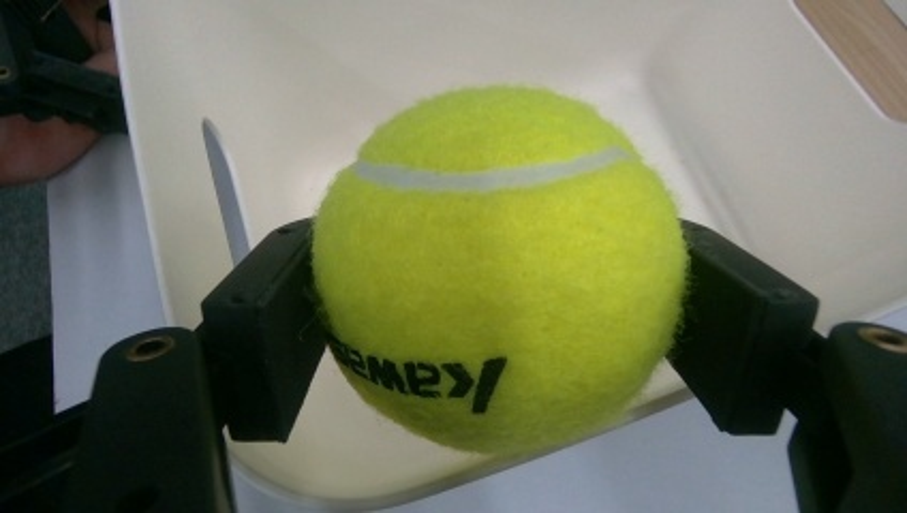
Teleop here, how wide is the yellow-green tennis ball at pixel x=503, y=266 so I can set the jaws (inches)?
2.4 in
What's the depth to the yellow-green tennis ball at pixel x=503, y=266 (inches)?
2.6 in
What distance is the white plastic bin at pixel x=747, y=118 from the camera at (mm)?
238 mm
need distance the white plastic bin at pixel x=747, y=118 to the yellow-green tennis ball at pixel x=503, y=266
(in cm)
23.7 cm
